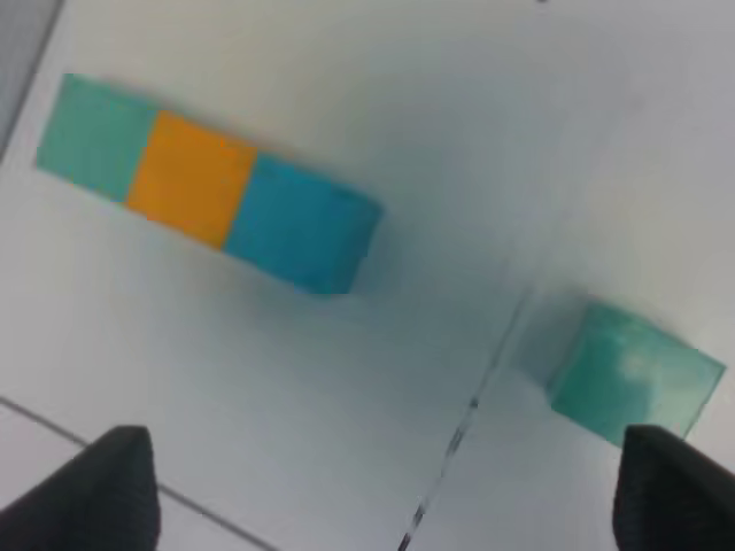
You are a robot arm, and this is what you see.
Which is farther from the spot the photo was taken from, the loose teal-green cube at (x=632, y=373) or the spot at (x=386, y=139)?
[A] the spot at (x=386, y=139)
[B] the loose teal-green cube at (x=632, y=373)
Answer:
A
Which is farther from the spot the photo was taken from, the spot at (x=561, y=149) or the spot at (x=671, y=402)?
[A] the spot at (x=671, y=402)
[B] the spot at (x=561, y=149)
Answer:
B
Which is farther from the spot the photo was taken from, the spot at (x=142, y=499) or the spot at (x=573, y=361)?
[A] the spot at (x=142, y=499)
[B] the spot at (x=573, y=361)
Answer:
B
Which is farther from the spot the photo was taken from, the spot at (x=271, y=514) or the spot at (x=337, y=255)?
[A] the spot at (x=271, y=514)
[B] the spot at (x=337, y=255)
Answer:
A
